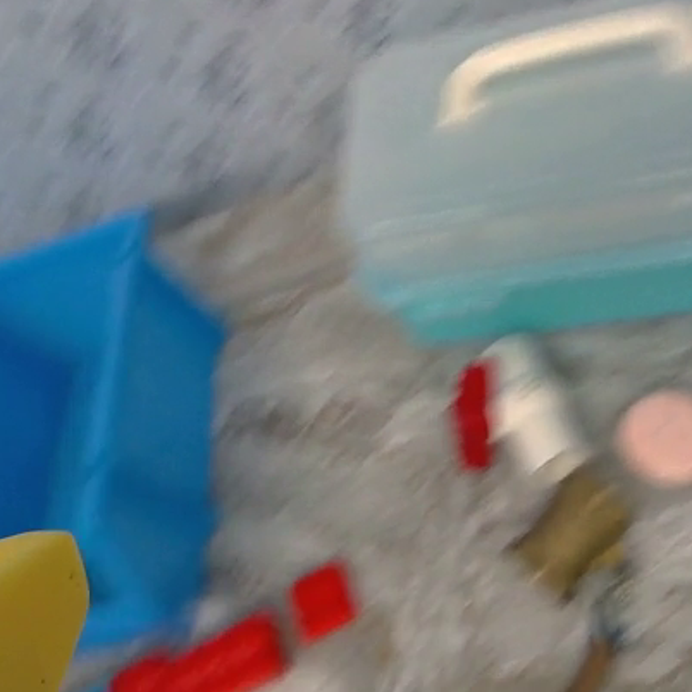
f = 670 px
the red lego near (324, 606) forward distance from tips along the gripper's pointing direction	0.19 m
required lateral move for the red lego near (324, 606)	left
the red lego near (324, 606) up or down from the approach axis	down
